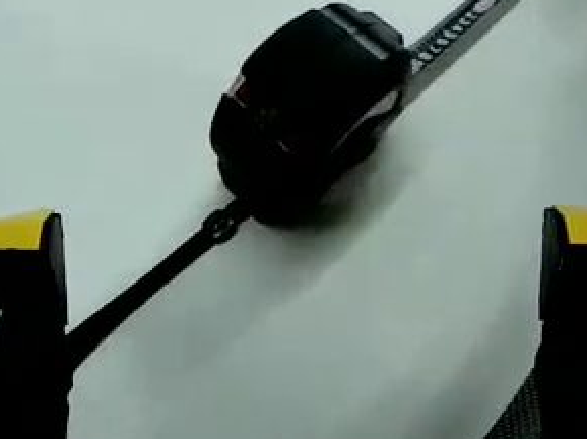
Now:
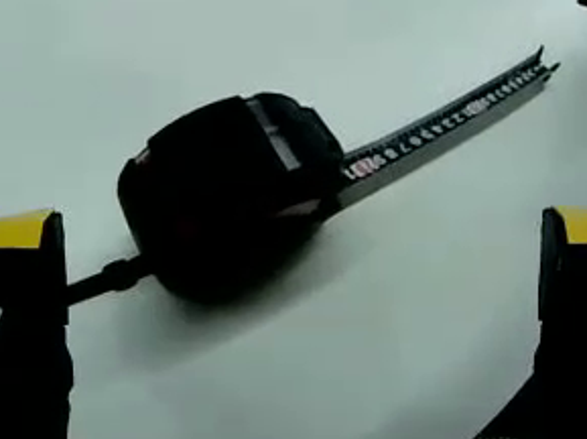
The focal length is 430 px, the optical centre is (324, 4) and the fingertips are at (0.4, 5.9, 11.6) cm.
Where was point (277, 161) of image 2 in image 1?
[368, 55]
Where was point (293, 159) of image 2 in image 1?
[381, 51]
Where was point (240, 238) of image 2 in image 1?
[335, 147]
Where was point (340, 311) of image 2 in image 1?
[423, 210]
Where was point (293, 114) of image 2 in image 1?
[360, 18]
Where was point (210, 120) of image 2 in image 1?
[296, 33]
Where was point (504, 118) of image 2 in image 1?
[509, 13]
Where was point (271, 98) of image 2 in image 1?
[337, 7]
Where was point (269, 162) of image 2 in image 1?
[362, 57]
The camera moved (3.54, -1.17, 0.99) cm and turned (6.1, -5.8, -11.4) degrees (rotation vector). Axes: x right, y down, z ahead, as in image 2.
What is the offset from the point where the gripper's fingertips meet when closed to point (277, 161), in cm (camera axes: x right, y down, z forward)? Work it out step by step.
In image 1: (368, 55)
Lens distortion: small
With the camera's turn undone = (368, 55) rotated by (-6.1, 5.8, 11.4) degrees = (398, 115)
Disparity in x = 398 − 277 = 121 px
Pixels from centre = 398 − 324 = 74 px
Depth = (focal length × move right − pixels from centre × move ahead) ÷ disparity = (430 × 3.54 − 74 × 0.99) ÷ 121 = (1522.2 − 73.26) ÷ 121 = 1448.94 ÷ 121 = 12.0 cm
Right of the camera ≈ -1.4 cm
Down from the camera ≈ 4.6 cm
From the fingertips = (right, down, depth) − fingertips = (-1.4, 4.6, 12.0) − (0.4, 5.9, 11.6) = (-1.8, -1.3, 0.4) cm
If I closed now, would that point be between the fingertips? maybe
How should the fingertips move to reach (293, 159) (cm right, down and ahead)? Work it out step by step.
In image 1: (381, 51)
Lens distortion: small
With the camera's turn undone = (381, 51) rotated by (-6.1, 5.8, 11.4) degrees = (412, 114)
Disparity in x = 412 − 293 = 119 px
Pixels from centre = 412 − 324 = 88 px
Depth = (focal length × move right − pixels from centre × move ahead) ÷ disparity = (430 × 3.54 − 88 × 0.99) ÷ 119 = (1522.2 − 87.12) ÷ 119 = 1435.08 ÷ 119 = 12.1 cm
Right of the camera ≈ -0.9 cm
Down from the camera ≈ 4.5 cm
From the fingertips = (right, down, depth) − fingertips = (-0.9, 4.5, 12.1) − (0.4, 5.9, 11.6) = (-1.3, -1.4, 0.5) cm
If I closed now, would that point be between the fingertips? maybe
